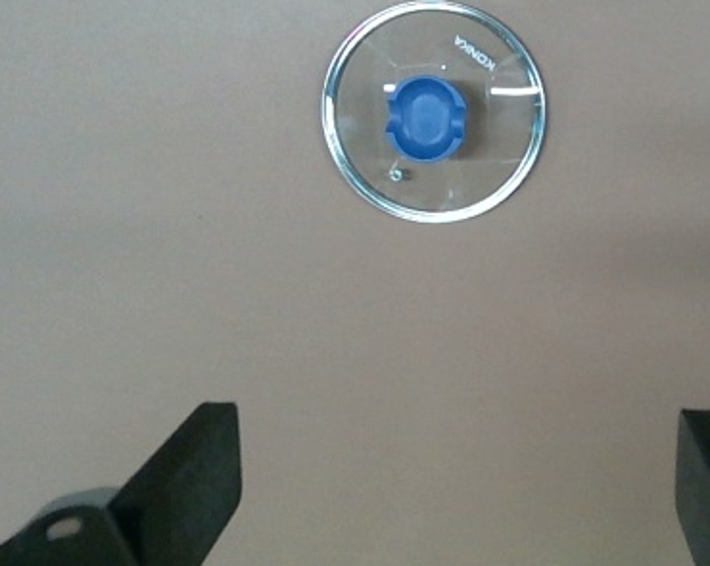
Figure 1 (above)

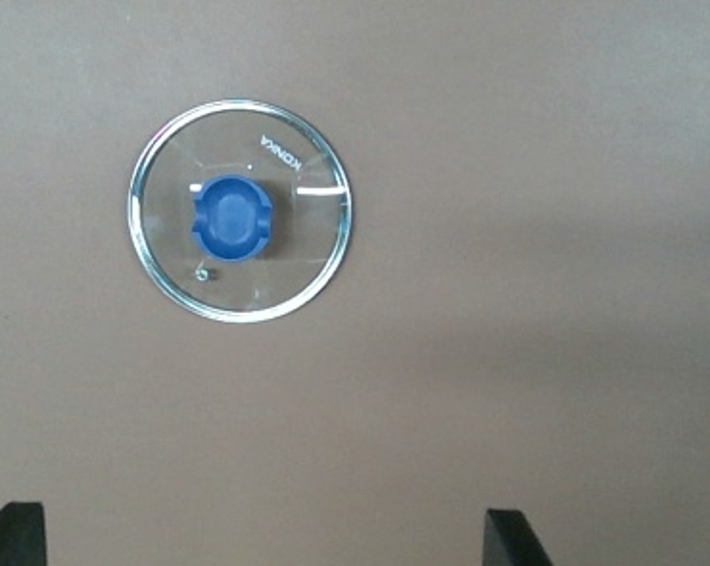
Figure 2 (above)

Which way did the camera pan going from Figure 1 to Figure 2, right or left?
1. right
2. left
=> 1
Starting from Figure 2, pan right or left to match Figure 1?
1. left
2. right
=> 1
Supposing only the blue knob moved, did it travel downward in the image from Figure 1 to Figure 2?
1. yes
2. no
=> 1
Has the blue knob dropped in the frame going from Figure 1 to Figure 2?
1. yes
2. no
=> 1
